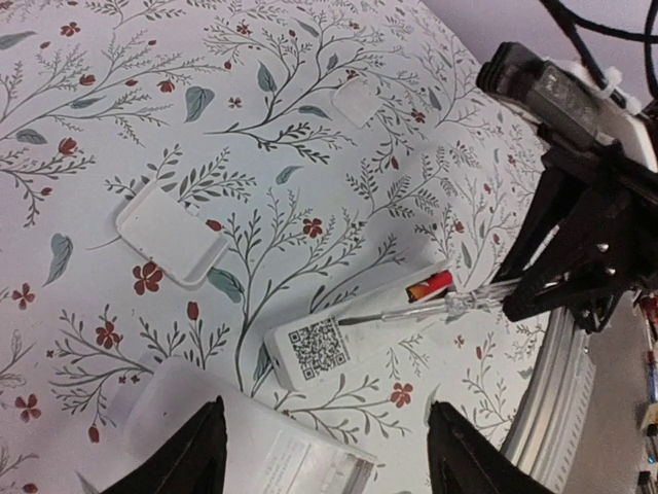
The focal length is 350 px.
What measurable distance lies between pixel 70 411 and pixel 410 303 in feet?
0.655

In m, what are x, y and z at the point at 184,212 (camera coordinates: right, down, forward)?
(-0.078, -0.017, 0.182)

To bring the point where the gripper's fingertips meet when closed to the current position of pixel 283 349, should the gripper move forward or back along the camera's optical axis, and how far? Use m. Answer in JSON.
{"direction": "forward", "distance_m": 0.070}

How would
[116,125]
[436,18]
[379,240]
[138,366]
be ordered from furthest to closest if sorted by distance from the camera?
[436,18], [379,240], [116,125], [138,366]

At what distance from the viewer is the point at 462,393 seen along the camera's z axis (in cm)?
23.4

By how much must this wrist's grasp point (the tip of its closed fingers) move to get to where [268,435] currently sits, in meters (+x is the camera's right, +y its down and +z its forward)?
(-0.028, 0.040, 0.055)

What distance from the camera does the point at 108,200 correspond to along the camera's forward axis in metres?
0.164

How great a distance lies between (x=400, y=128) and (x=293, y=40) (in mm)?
124

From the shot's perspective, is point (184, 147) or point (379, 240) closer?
point (184, 147)

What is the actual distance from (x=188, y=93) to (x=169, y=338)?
15.6cm

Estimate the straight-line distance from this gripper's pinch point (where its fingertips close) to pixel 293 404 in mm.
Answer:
93

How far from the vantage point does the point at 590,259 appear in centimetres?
15.2

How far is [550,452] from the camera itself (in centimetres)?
26.3

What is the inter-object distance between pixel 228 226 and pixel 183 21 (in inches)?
7.14

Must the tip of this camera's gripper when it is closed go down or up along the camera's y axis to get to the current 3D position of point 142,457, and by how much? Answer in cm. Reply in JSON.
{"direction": "down", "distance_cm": 4.5}

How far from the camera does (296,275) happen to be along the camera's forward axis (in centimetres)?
20.4

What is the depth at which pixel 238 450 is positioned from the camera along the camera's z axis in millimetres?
139

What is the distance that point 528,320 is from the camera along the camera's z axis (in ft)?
0.996

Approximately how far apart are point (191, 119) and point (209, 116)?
0.040 feet

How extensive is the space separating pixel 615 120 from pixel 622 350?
1.790ft

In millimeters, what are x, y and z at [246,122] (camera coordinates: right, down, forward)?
(-54, -80, 223)

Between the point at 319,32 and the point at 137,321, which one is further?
the point at 319,32

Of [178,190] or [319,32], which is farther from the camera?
[319,32]

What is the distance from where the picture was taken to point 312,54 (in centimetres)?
27.9

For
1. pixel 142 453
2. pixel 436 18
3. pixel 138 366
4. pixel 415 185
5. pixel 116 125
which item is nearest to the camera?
pixel 142 453

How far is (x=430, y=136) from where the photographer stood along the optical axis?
31.7 centimetres

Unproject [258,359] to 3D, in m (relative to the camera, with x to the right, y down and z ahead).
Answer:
(-0.036, 0.062, 0.177)
